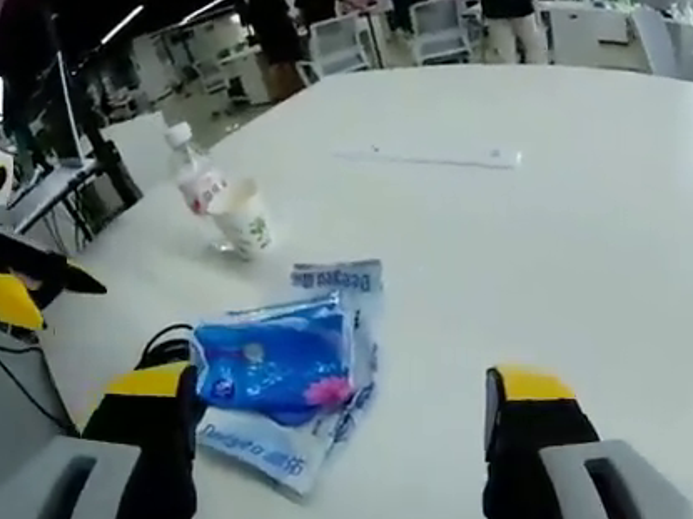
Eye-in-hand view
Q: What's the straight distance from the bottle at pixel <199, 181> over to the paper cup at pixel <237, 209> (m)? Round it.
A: The distance is about 0.07 m.
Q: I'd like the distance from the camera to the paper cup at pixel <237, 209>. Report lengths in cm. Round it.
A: 38 cm, roughly.
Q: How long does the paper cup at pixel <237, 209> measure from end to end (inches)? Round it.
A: Looks like 3 in.
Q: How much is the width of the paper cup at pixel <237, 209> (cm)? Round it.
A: 6 cm
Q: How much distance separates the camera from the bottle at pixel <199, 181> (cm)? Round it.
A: Roughly 41 cm from the viewpoint.
